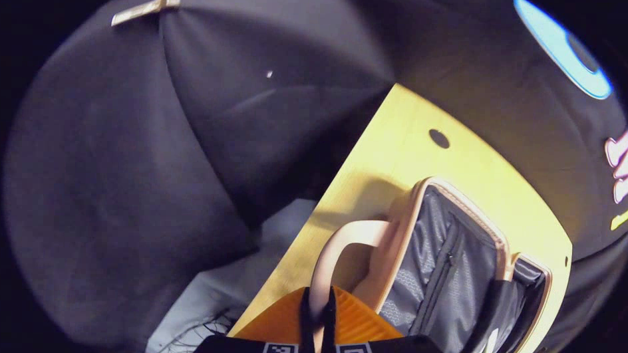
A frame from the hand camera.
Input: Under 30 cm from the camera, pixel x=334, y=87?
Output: nope
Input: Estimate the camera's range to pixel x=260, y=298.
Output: ~17.8 cm
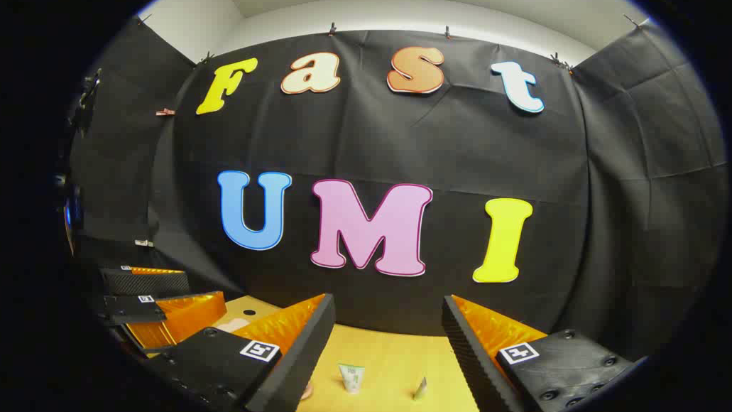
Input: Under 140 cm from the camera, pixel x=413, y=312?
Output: yep
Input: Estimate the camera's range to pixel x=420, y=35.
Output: ~66.7 cm
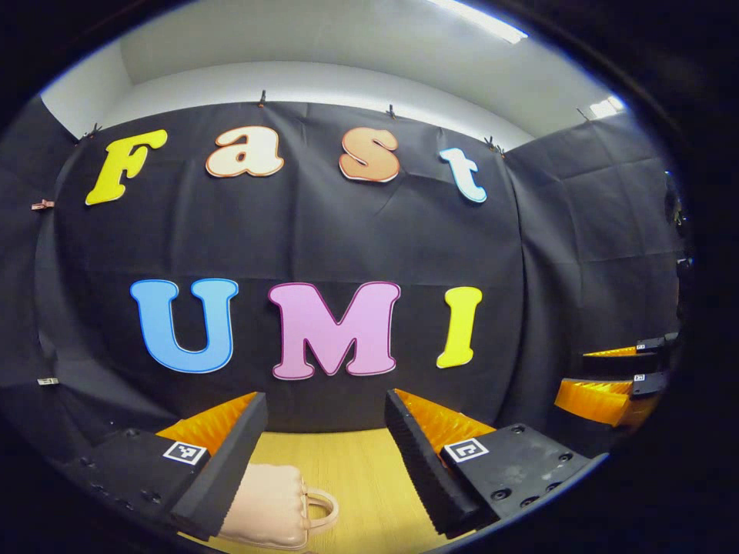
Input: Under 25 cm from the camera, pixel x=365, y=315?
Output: nope
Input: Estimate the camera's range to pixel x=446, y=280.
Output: ~66.1 cm
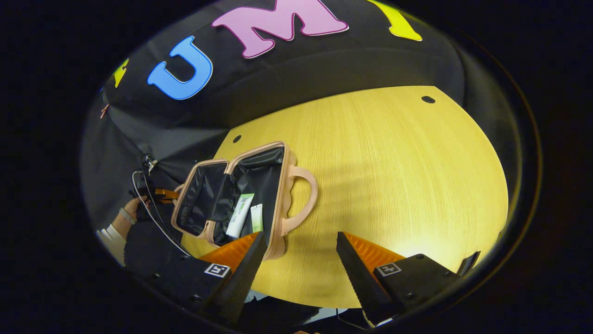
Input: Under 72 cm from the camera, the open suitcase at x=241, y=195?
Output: yep
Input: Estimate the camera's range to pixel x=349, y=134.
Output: ~39.5 cm
